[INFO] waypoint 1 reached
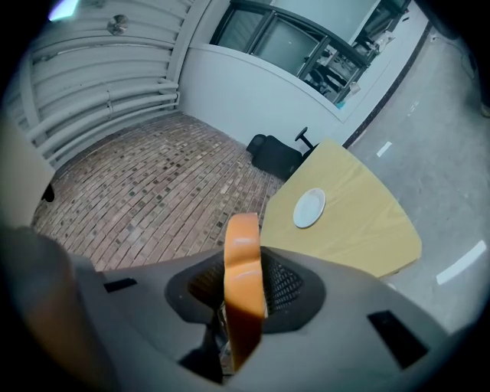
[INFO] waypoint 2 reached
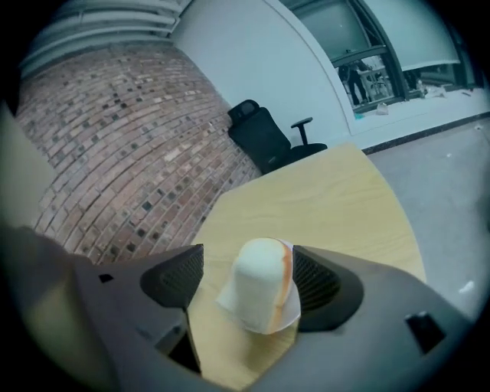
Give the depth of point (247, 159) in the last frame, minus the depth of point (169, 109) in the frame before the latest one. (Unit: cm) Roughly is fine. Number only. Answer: -31
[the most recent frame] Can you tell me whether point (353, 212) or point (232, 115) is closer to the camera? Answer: point (353, 212)
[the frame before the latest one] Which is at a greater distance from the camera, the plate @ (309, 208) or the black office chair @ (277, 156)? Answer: black office chair
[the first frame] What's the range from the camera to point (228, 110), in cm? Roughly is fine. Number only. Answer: 147
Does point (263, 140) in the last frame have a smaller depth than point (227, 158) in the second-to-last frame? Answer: Yes.
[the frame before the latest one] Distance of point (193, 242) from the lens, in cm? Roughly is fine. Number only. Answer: 66
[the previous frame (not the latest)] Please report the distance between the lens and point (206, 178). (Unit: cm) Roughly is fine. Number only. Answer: 101
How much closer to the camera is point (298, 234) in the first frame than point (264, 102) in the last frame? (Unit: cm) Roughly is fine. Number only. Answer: 69
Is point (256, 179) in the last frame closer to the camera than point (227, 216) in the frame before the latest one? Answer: Yes.
